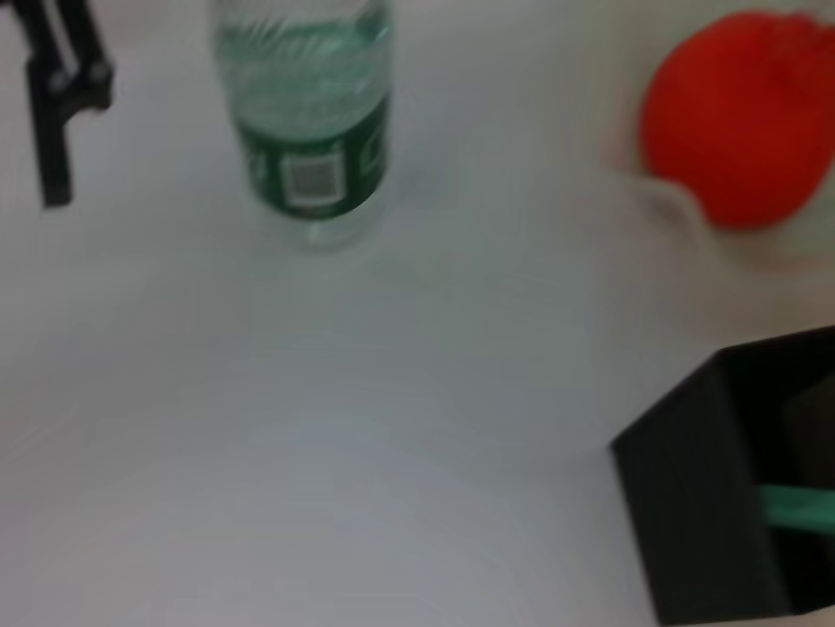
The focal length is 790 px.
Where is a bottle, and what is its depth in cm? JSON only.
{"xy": [305, 64], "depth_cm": 24.3}
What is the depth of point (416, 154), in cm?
36.6
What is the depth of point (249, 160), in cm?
28.7
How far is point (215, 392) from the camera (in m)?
0.322
